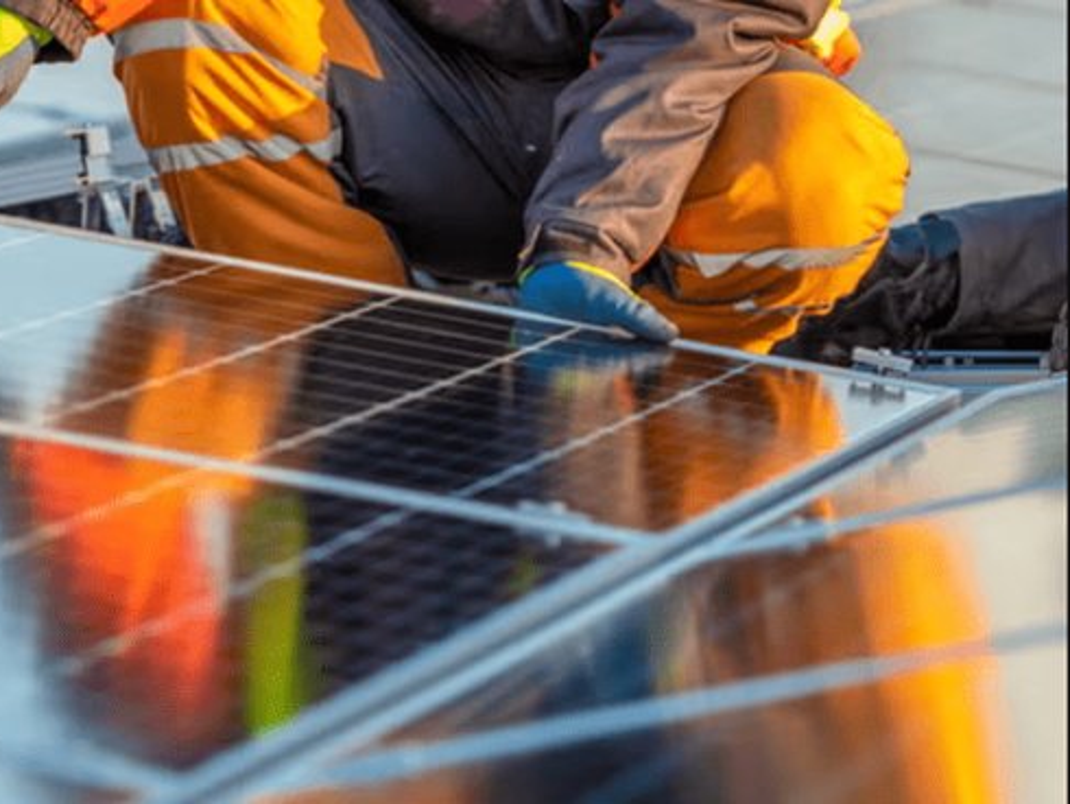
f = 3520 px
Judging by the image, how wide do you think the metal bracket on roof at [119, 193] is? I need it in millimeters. approximately 81mm
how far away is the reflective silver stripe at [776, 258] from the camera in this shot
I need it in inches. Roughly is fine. approximately 116in
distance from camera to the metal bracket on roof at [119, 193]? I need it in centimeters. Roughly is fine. approximately 336cm
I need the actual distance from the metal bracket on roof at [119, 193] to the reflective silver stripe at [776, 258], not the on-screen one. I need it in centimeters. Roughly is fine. approximately 71cm
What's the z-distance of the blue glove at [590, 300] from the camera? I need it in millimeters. approximately 2636mm
